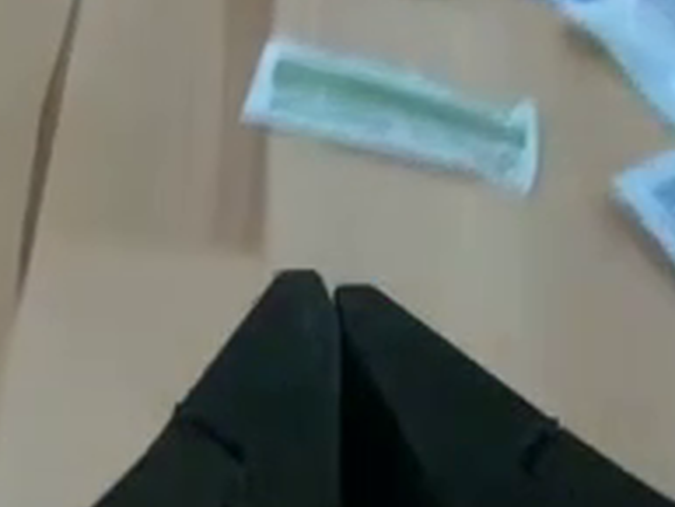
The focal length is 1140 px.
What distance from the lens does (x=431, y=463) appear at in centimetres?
7.3

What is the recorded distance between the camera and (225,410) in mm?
78

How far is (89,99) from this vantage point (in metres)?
0.23

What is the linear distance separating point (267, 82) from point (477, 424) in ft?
0.56

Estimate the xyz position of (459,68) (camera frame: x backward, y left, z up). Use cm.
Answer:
(-24.9, -2.6, 4.1)

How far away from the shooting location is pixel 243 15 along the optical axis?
25.0 centimetres

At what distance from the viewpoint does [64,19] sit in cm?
24.2

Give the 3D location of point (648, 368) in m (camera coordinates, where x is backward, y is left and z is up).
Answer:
(-0.211, -0.055, -0.020)

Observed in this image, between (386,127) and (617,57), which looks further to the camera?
(617,57)

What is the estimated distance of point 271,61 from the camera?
0.797ft

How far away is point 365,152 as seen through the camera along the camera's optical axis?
0.23 meters

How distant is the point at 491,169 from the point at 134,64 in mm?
78

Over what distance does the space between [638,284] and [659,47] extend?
6.6cm

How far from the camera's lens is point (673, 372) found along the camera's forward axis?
211 mm

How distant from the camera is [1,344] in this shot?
0.20 metres

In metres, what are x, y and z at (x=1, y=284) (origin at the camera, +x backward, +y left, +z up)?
(-0.202, 0.061, -0.006)

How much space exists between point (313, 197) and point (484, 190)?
0.04 m

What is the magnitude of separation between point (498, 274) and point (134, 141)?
76mm

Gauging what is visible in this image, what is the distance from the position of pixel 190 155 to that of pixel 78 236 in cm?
2.9
